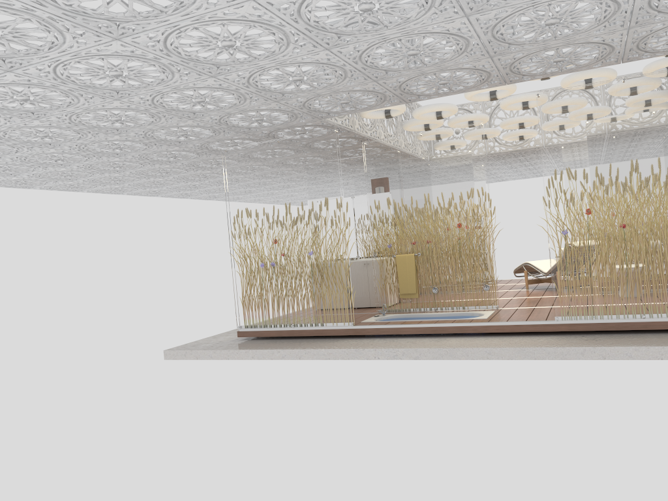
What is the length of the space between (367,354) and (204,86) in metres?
3.49

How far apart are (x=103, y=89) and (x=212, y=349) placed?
11.9ft

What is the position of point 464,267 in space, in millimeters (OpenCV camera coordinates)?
(1862, 246, 8234)

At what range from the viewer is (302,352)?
717 centimetres

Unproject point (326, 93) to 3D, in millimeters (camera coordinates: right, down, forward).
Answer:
(-84, -1767, 6514)

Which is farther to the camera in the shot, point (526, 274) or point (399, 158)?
point (526, 274)

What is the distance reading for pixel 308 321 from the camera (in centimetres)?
787

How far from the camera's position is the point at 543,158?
6575mm

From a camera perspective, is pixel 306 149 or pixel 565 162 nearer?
pixel 565 162

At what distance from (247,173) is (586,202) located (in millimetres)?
4416

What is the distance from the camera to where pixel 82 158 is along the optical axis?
9.17 metres

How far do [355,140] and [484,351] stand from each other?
4625 mm

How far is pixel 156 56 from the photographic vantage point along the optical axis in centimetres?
487

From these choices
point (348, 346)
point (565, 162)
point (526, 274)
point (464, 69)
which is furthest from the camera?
point (526, 274)

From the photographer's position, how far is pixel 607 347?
577 cm

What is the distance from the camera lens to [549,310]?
7.48 m

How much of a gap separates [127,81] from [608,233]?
5229mm

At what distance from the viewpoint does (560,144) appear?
6.50 metres

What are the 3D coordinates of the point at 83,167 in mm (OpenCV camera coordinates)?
(-4295, -1424, 9906)

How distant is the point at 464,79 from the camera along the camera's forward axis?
644 centimetres

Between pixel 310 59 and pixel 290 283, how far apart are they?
3.48 metres

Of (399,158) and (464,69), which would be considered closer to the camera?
(464,69)

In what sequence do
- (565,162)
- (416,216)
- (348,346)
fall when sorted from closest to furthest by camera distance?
(565,162) → (348,346) → (416,216)
